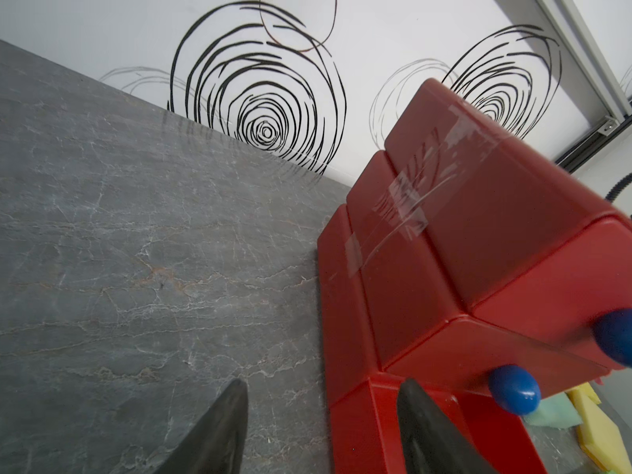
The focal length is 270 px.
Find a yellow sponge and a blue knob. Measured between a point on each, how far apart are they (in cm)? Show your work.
Yellow sponge: pixel (601, 443), depth ~ 39.5 cm
Blue knob: pixel (514, 389), depth ~ 18.2 cm
Offset across the image ~ 34.3 cm
Depth offset = 39.5 - 18.2 = 21.3 cm
Straight-line distance = sqrt(offset across the image**2 + depth offset**2) = sqrt(34.3**2 + 21.3**2) = 40.4 cm
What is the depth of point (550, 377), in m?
0.206
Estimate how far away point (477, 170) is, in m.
0.163
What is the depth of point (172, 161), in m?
0.336
